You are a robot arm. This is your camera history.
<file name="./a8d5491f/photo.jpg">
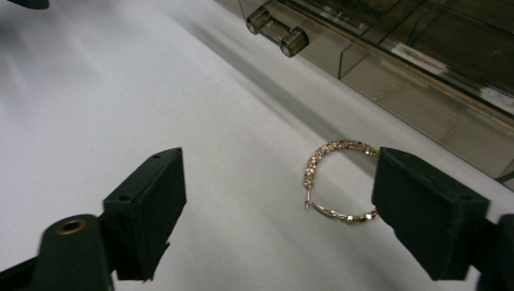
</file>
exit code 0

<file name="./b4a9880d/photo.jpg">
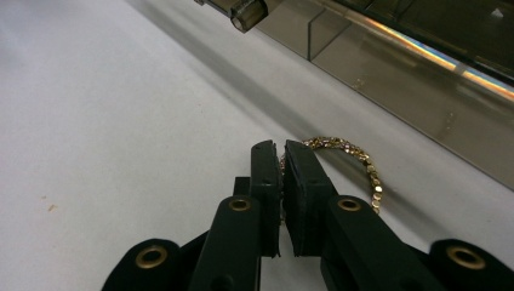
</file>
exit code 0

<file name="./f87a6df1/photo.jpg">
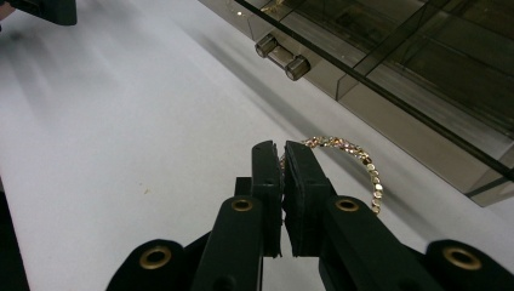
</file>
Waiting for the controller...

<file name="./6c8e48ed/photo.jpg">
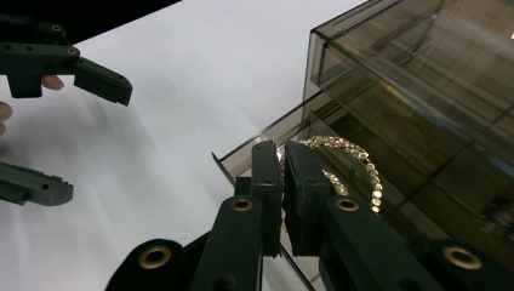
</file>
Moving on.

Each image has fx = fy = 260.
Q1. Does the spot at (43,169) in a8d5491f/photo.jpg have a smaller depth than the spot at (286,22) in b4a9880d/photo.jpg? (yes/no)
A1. No.

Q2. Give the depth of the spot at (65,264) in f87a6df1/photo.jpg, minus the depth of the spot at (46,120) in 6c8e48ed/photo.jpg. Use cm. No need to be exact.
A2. -10 centimetres.

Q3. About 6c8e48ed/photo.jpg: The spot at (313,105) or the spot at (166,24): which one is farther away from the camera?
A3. The spot at (166,24).

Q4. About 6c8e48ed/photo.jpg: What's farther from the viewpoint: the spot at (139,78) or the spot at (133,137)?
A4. The spot at (139,78).

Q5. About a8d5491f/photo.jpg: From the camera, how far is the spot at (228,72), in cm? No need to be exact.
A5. Around 19 centimetres.

